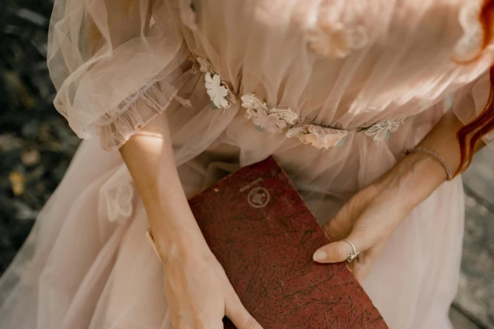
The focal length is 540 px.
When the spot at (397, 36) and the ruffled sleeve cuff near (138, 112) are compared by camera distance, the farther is the ruffled sleeve cuff near (138, 112).
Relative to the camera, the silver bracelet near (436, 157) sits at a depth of 69.1cm.
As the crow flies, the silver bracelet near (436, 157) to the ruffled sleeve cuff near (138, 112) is 37.4cm.
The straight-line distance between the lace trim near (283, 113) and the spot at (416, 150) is 21.8cm.
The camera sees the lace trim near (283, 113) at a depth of 59.3cm.
